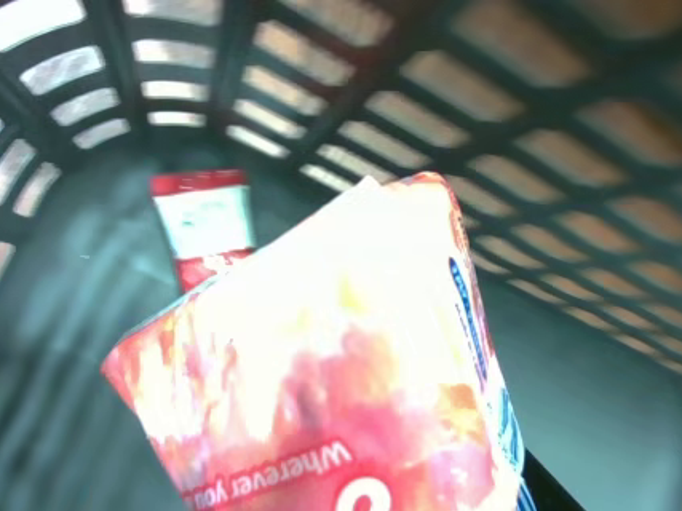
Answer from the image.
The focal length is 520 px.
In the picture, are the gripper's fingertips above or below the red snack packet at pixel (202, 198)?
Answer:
below
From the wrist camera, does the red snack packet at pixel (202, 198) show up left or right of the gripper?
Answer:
left
